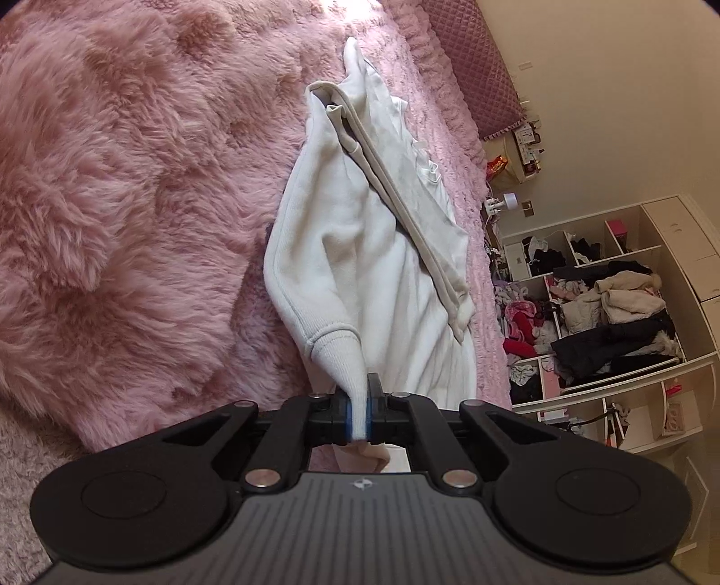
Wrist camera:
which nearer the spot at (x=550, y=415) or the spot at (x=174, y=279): the spot at (x=174, y=279)
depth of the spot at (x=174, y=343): 0.12 m
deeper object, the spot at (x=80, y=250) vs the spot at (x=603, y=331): the spot at (x=603, y=331)
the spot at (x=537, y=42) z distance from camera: 1.57 m
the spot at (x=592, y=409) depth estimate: 1.82 m
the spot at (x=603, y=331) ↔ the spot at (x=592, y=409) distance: 0.56 m
